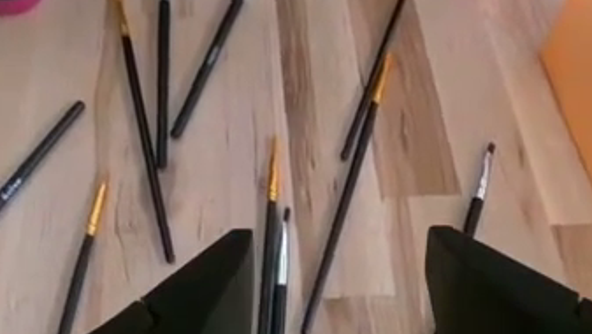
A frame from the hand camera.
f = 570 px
the depth at the surface at x=234, y=162 (m)? Tell me briefly.
0.286m or so.
the depth at the surface at x=28, y=276 (m)? Tell me briefly.
0.248m or so.
the depth at the surface at x=540, y=134 (m)? Tell me briefly.
0.320m or so.
the depth at the surface at x=482, y=322 (m)? Tell me briefly.
0.082m or so.
the depth at the surface at x=450, y=303 (m)? Tell me briefly.
0.093m or so.
the depth at the surface at x=125, y=275 (m)? Tell me briefly.
0.254m or so.
Estimate depth: the surface at x=104, y=20. Give it in m. Tell me briefly.
Looks like 0.316m.
Estimate the real-world distance between the surface at x=482, y=322 and the surface at x=104, y=20. Give it in m. Tell me briefly.
I'd say 0.290m.
